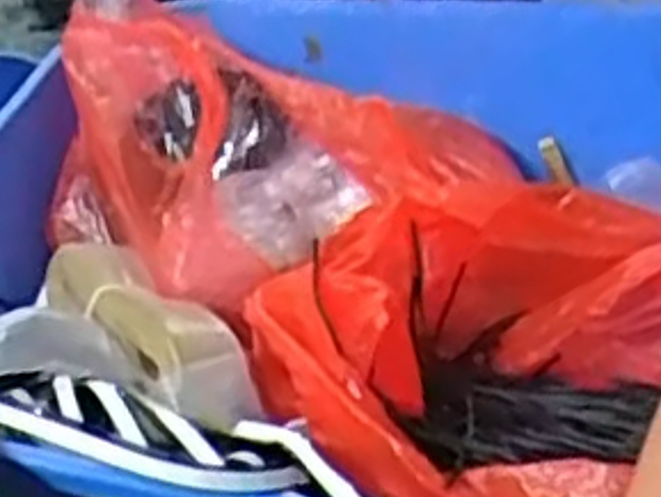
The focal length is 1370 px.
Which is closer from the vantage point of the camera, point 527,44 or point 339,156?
point 339,156

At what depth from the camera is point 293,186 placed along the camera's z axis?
0.885m

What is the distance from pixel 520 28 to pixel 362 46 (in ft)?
0.386

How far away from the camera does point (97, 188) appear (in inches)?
33.34

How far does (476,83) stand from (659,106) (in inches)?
4.99

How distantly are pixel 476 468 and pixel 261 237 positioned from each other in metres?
0.209

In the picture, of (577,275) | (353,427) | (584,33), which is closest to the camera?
(353,427)

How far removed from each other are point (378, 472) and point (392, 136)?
28.4cm

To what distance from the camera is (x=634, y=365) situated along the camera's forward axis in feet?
2.840

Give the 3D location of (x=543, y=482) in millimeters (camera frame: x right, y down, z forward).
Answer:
(97, 107, 644)

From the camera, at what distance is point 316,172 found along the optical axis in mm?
892

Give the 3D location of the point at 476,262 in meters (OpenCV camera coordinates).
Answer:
(0.088, 0.008, 0.841)

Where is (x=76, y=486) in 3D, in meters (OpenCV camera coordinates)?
(-0.113, 0.106, 0.605)

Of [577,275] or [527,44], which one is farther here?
[527,44]

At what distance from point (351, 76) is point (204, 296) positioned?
259mm

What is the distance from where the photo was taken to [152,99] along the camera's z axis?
0.910 m

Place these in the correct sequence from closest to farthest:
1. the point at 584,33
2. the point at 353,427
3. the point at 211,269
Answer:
the point at 353,427, the point at 211,269, the point at 584,33

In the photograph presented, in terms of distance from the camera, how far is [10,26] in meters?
2.601

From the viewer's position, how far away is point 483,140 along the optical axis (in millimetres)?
975

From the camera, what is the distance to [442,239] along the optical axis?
0.815 meters

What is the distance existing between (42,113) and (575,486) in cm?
43.0

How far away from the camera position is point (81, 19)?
2.992ft

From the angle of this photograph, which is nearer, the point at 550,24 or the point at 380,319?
the point at 380,319
